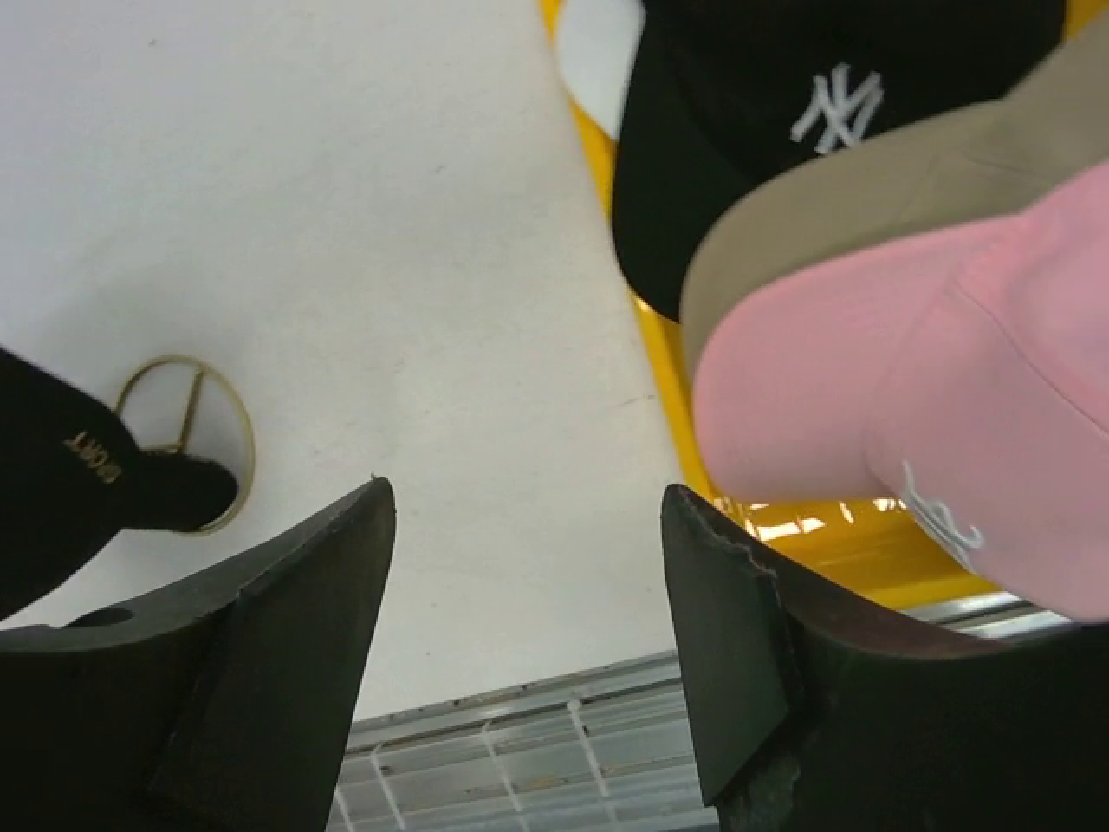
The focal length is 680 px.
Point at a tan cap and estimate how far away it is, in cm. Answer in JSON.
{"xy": [983, 160], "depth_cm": 25.2}
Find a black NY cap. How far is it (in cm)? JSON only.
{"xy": [749, 87], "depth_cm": 28.2}
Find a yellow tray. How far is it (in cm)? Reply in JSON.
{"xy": [863, 545], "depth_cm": 37.8}
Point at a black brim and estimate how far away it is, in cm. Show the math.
Location: (676, 182)
Endpoints: (615, 158), (752, 182)
Apparent size = √((752 - 615)² + (182 - 158)²) = 139 px
True size ≈ 6.7 cm
Depth = focal length · true size / apparent size = 680 · 6.7 / 139 = 32.8 cm
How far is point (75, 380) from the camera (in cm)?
56.9
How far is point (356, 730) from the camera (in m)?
0.518
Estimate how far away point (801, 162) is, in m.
0.293
